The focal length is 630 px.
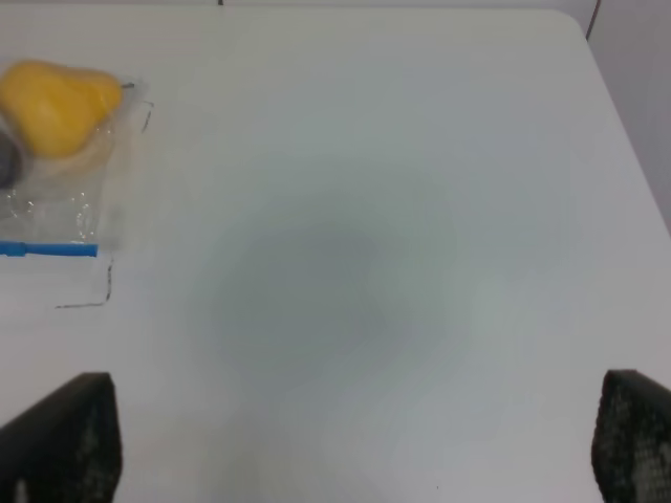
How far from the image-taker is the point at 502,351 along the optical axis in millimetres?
419

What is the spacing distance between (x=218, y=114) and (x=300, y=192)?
0.413 feet

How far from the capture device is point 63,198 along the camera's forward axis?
51.6 cm

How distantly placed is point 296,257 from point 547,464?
0.218 meters

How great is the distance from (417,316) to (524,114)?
0.248 m

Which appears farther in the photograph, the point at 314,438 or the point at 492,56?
the point at 492,56

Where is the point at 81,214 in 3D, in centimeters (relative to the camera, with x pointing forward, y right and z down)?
(50.4, -20.0, -3.2)

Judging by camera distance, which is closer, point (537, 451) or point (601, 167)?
point (537, 451)

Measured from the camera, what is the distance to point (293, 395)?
0.398 m

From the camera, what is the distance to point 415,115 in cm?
57.4

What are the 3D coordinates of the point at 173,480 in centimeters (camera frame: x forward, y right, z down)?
(36.5, -9.2, 12.9)

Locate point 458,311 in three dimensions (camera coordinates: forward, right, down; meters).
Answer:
(0.438, 0.087, 0.039)

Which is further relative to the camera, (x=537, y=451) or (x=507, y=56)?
(x=507, y=56)

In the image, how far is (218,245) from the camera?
1.564 feet

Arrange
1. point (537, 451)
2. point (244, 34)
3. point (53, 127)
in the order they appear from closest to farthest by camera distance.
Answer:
point (537, 451) → point (53, 127) → point (244, 34)

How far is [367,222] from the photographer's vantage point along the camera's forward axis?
19.35 inches

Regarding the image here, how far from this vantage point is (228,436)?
0.382 metres

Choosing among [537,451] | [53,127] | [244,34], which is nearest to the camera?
[537,451]

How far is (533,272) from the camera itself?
460mm

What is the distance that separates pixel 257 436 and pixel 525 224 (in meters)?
0.259

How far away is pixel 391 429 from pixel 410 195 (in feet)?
0.659

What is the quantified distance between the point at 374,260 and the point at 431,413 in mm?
125

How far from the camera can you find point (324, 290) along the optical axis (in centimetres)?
45.0
